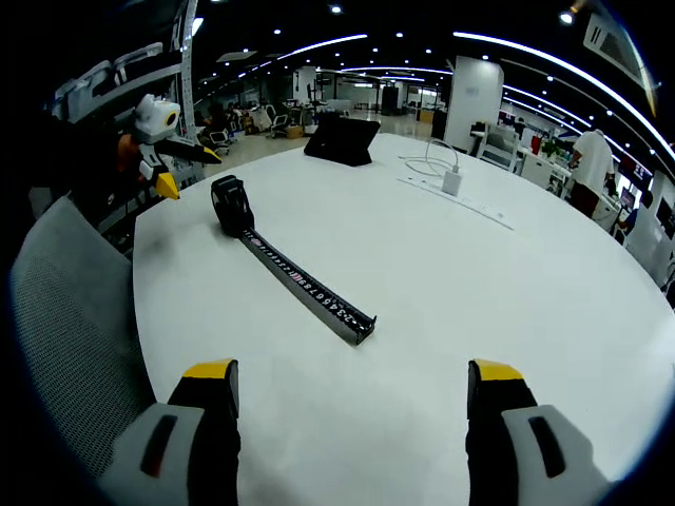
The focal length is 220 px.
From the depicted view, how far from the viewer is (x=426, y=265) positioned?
0.910 feet

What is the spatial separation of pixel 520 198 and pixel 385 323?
612 mm

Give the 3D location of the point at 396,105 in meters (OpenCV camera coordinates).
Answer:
(1.389, -4.273, 5.104)

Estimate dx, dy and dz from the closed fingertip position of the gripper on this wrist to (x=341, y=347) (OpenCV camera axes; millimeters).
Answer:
(-9, 19, 67)

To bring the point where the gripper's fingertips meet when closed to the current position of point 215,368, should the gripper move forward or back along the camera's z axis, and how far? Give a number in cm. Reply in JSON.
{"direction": "back", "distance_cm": 5.3}

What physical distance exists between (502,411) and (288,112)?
5.61m

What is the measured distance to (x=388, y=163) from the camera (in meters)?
0.60

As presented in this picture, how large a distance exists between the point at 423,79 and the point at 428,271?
22.160 ft

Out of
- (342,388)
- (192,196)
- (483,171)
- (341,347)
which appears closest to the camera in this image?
(342,388)

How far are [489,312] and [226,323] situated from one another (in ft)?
0.96

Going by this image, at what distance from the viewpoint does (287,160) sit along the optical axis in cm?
61.7

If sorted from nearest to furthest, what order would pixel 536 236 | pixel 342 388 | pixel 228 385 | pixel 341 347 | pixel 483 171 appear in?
pixel 228 385
pixel 342 388
pixel 341 347
pixel 536 236
pixel 483 171

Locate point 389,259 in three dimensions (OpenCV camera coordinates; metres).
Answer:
(0.056, 0.002, 0.284)

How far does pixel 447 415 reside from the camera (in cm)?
13.8

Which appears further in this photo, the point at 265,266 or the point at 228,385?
the point at 265,266

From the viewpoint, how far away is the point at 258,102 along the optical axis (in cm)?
480.4

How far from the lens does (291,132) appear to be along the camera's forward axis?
166.05 inches

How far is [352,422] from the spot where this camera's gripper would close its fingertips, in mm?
67

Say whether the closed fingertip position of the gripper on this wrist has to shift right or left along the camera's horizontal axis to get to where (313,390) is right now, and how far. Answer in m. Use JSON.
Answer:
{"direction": "left", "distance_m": 0.031}

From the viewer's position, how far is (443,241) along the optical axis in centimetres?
31.7

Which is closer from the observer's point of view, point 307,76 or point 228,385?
point 228,385

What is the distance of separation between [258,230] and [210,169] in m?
3.72

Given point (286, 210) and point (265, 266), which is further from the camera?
point (286, 210)

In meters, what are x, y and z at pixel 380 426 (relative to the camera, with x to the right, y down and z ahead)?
(0.026, 0.131, 0.137)

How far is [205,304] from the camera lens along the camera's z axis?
22.1 cm

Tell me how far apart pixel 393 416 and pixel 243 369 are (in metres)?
0.14

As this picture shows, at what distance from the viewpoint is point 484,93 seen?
339.6cm
